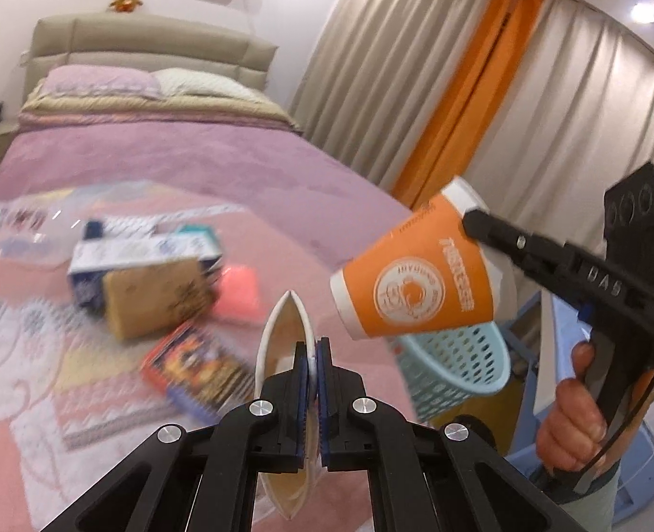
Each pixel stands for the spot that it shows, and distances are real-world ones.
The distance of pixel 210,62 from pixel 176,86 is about 61.5 cm.
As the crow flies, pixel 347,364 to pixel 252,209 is 61.6 cm.
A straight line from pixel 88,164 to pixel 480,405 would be 195.0 cm long.
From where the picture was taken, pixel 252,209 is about 77.0 cm away.
